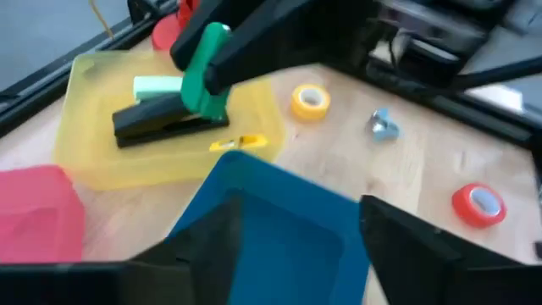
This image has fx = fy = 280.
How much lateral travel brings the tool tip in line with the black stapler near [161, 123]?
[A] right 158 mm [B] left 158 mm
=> [B]
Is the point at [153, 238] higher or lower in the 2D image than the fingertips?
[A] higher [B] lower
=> [B]
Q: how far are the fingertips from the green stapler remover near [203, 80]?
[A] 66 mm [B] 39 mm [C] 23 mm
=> [A]
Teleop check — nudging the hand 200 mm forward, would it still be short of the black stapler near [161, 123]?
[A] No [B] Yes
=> [B]
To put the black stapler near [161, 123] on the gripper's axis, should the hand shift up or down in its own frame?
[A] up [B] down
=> [B]
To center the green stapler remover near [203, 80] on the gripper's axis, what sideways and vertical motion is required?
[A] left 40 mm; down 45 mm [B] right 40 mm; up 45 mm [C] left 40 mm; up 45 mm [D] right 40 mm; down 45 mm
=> [C]
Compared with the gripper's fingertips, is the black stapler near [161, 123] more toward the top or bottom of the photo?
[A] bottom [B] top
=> [B]
